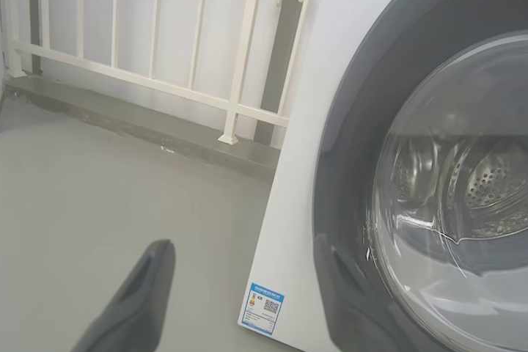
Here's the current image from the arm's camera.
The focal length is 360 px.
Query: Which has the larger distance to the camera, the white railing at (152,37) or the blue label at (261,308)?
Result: The white railing.
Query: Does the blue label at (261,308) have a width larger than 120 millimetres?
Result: No.
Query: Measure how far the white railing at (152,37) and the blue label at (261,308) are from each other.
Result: 1.081 metres.
